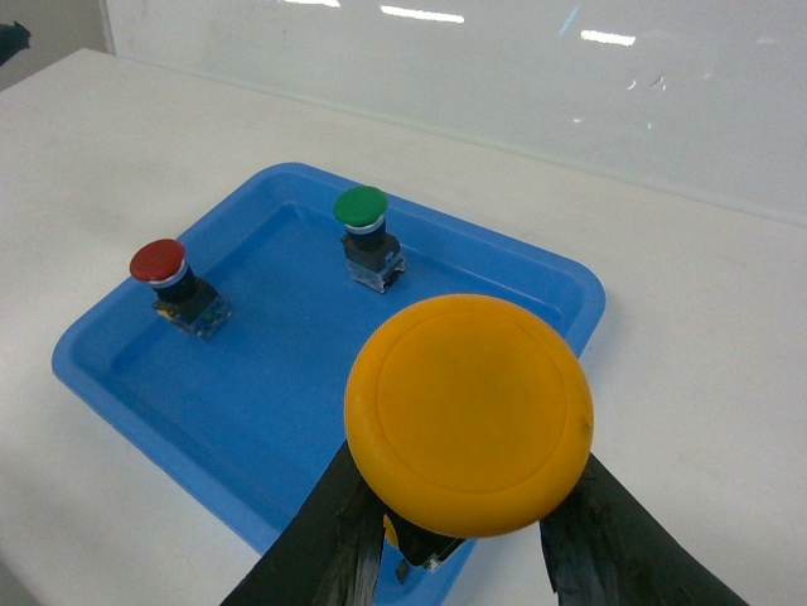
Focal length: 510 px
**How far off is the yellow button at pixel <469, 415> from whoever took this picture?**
72 millimetres

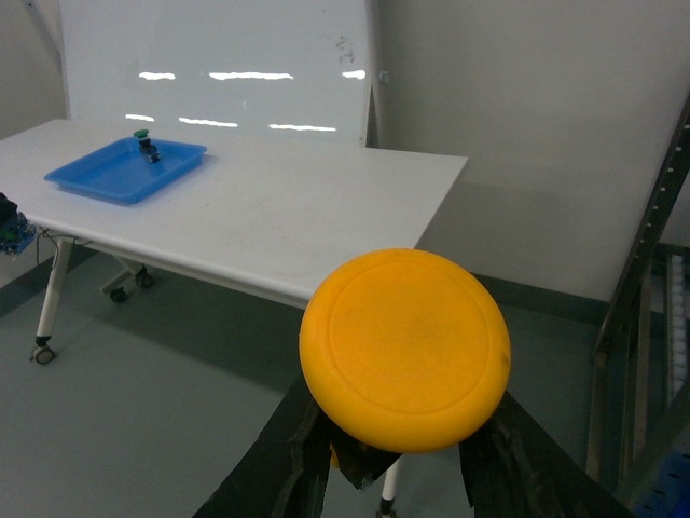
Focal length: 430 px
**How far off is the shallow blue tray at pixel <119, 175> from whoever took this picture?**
1055 millimetres

